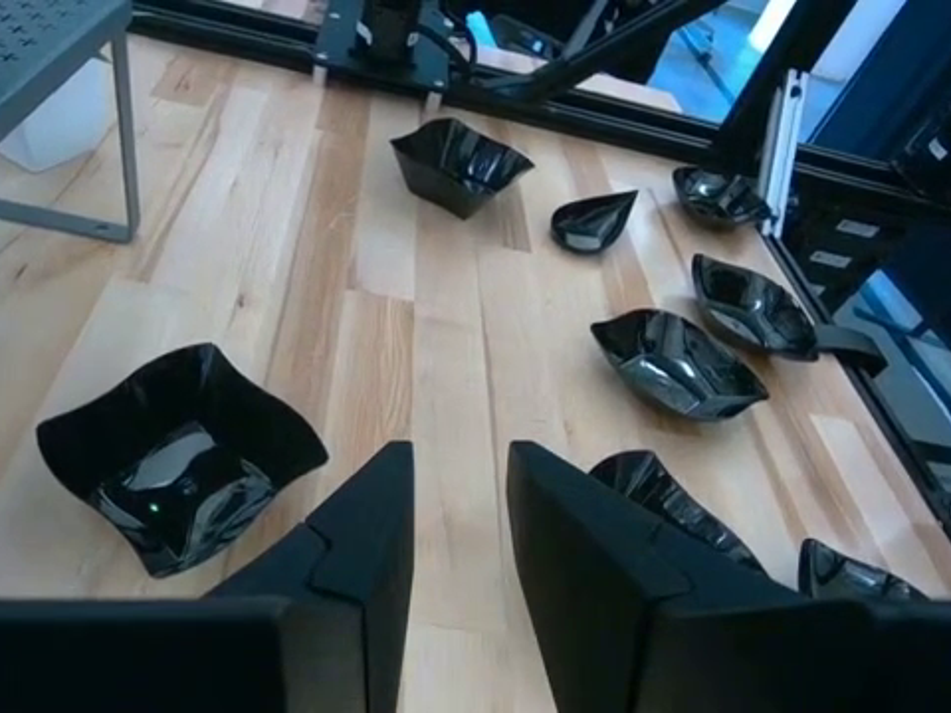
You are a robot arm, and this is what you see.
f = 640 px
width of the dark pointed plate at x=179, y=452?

7.9 cm

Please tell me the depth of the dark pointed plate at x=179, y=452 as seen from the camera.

28.4 cm

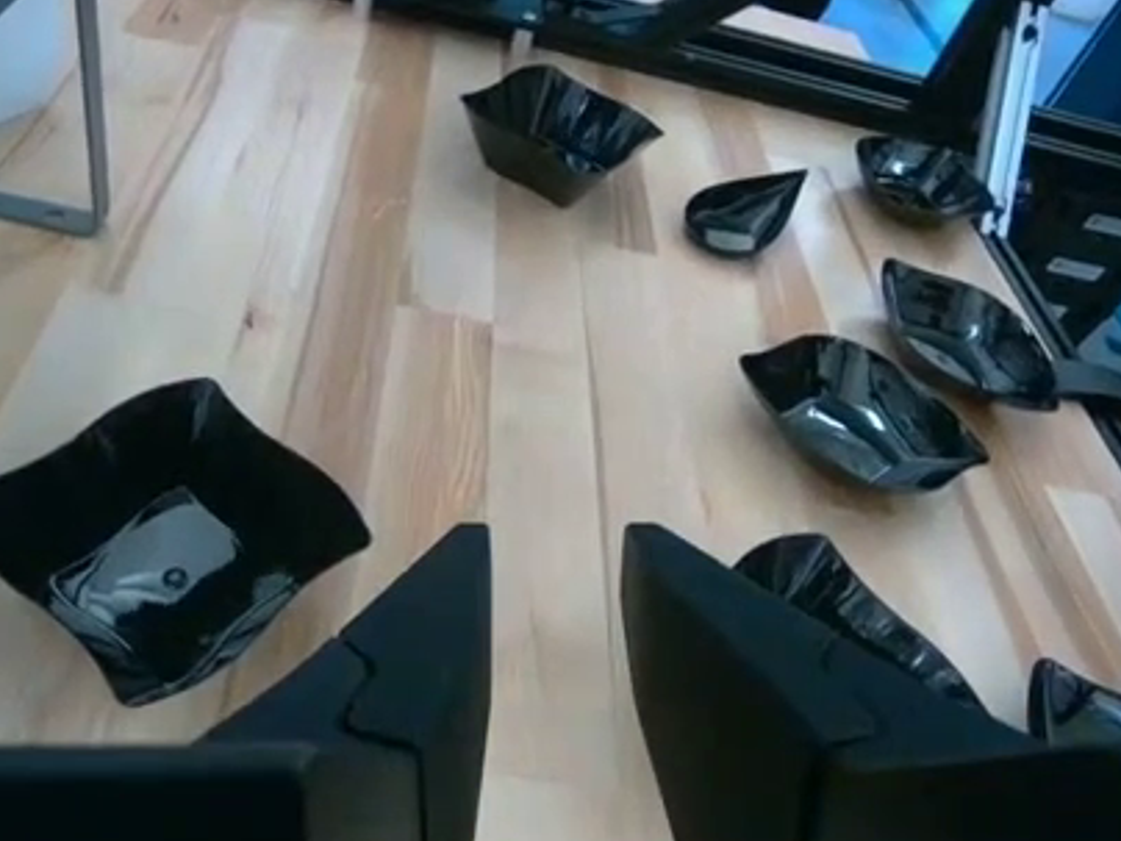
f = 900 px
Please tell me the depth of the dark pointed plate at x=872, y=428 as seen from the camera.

37.3 cm

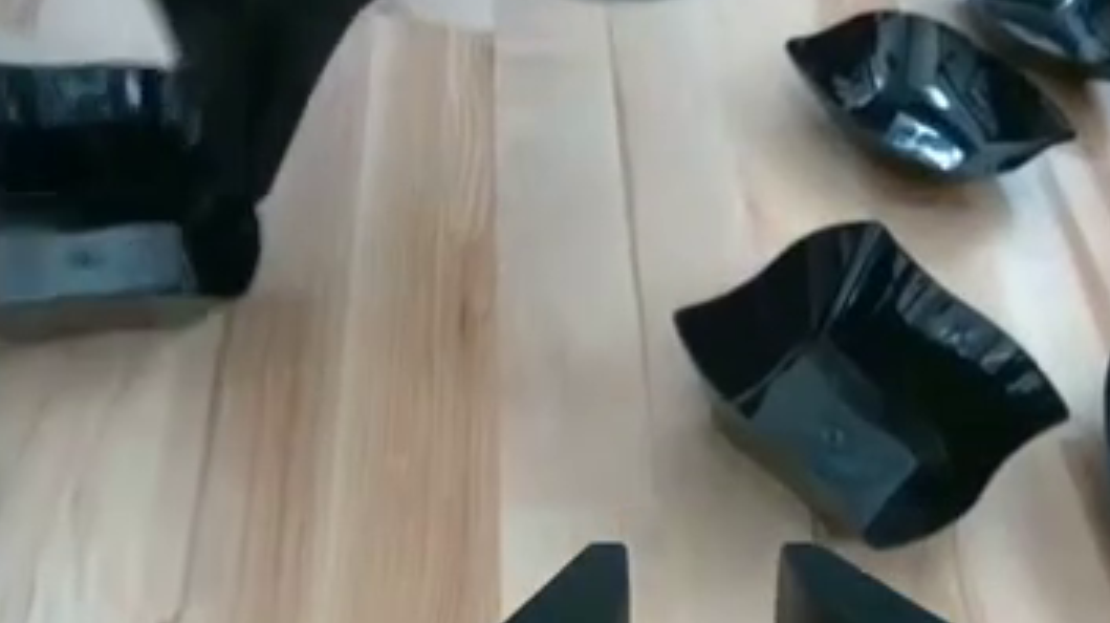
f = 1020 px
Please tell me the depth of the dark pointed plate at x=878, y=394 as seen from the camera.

30.8 cm

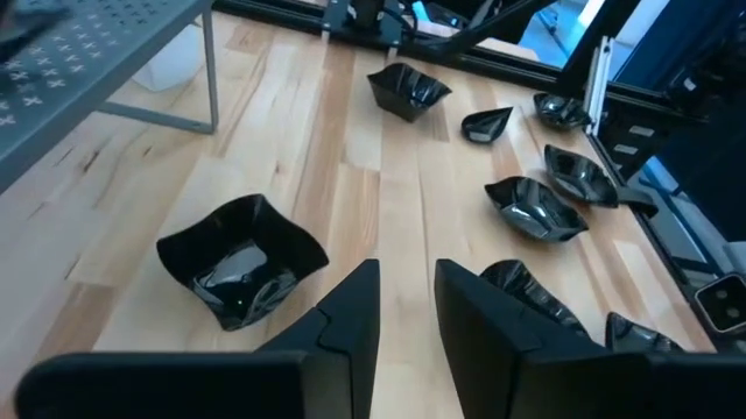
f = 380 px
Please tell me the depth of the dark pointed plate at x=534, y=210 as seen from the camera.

37.6 cm

